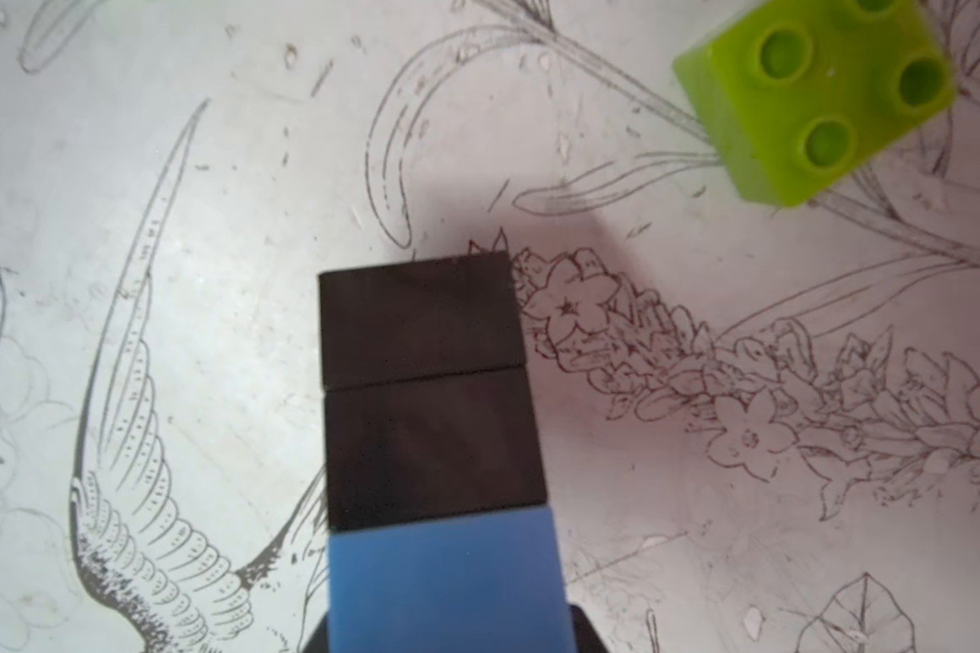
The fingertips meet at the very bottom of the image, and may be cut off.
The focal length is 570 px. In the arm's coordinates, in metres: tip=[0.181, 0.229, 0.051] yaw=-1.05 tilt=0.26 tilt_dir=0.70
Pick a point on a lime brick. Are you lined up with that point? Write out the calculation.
Lime brick: pixel (824, 75)
Going straight down, the gripper lands at: (464, 496)
Gap right in the picture: about 0.061 m
Gap up in the picture: about 0.086 m
Picture right, in the arm's axes = (cos(yaw), sin(yaw)) = (cos(-1.05), sin(-1.05)) = (0.498, -0.867)
Picture up, in the arm's axes = (-sin(yaw), cos(yaw)) = (0.867, 0.498)
Move = gap right * picture right + gap up * picture up = 0.061 * (0.498, -0.867) + 0.086 * (0.867, 0.498) = (0.105, -0.010) m
Target = tip + move = (0.181, 0.229) + (0.105, -0.010) = (0.286, 0.219) m
Length of the move = sqrt(0.105^2 + (-0.010)^2) = 0.105 m
Lined up (within 0.02 m)? 0.105 >= 0.02, so no
